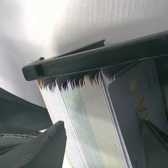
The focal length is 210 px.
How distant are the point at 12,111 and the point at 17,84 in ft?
0.19

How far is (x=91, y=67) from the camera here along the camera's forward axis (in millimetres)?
123

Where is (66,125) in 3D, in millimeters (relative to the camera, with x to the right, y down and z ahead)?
(-14, 33, 174)

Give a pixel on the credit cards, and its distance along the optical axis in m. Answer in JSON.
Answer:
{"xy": [94, 129], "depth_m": 0.163}

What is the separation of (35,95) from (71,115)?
13.0cm

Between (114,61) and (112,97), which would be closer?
(114,61)

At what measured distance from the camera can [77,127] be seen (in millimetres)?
169

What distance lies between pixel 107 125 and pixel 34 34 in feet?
0.49

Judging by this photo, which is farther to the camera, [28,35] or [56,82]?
[28,35]

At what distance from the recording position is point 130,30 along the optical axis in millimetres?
185

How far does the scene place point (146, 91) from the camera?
16.0 centimetres

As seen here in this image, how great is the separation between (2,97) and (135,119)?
0.502 ft

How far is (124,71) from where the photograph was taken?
0.14 meters

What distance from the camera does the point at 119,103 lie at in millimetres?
145

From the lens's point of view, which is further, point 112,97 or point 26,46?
point 26,46

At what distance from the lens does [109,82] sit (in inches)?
5.39

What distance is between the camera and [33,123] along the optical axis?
25.5cm

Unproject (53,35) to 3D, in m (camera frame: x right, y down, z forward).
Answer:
(-0.032, -0.052, 0.239)
